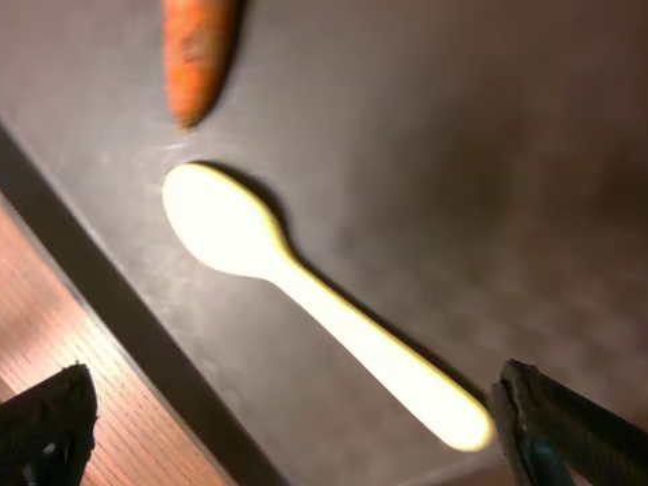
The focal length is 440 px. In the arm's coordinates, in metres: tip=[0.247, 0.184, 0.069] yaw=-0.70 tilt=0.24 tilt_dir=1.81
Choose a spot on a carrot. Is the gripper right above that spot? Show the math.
Carrot: at (192, 33)
Spot straight below the gripper: (327, 273)
Error right in the picture ≈ -0.043 m
Error up in the picture ≈ 0.083 m
Picture right, in the arm's axes = (cos(yaw), sin(yaw)) = (cos(-0.70), sin(-0.70)) = (0.765, -0.644)
Picture up, in the arm's axes = (-sin(yaw), cos(yaw)) = (0.644, 0.765)
Move = error right × picture right + error up × picture up = -0.043 × (0.765, -0.644) + 0.083 × (0.644, 0.765) = (0.021, 0.091) m
New position = tip + move = (0.247, 0.184) + (0.021, 0.091) = (0.268, 0.275) m
Distance to move = √(0.021² + 0.091²) = 0.093 m
Lined up (within 0.02 m)? 0.093 ≥ 0.02, so no
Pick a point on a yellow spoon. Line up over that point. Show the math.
Yellow spoon: at (223, 220)
Spot straight below the gripper: (327, 273)
Error right in the picture ≈ -0.039 m
Error up in the picture ≈ 0.020 m
Picture right, in the arm's axes = (cos(yaw), sin(yaw)) = (cos(-0.70), sin(-0.70)) = (0.765, -0.644)
Picture up, in the arm's axes = (-sin(yaw), cos(yaw)) = (0.644, 0.765)
Move = error right × picture right + error up × picture up = -0.039 × (0.765, -0.644) + 0.020 × (0.644, 0.765) = (-0.017, 0.040) m
New position = tip + move = (0.247, 0.184) + (-0.017, 0.040) = (0.230, 0.224) m
Distance to move = √((-0.017)² + 0.040²) = 0.043 m
Lined up before moving (within 0.02 m)? 0.043 ≥ 0.02, so no
